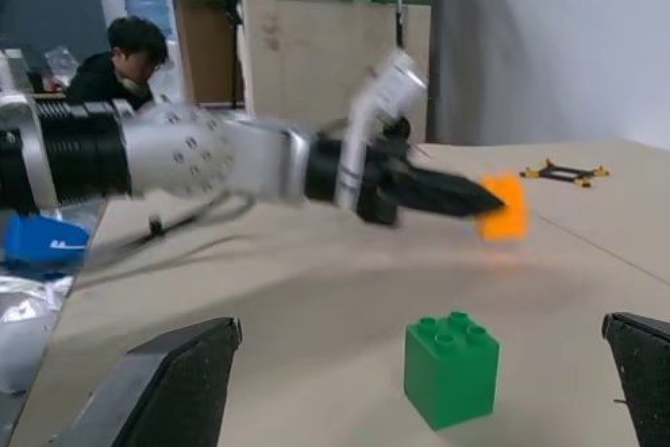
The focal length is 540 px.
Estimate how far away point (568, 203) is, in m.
0.562
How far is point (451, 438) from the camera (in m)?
0.237
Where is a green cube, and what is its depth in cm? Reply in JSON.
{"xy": [451, 353], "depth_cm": 23.1}
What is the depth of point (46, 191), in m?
0.289
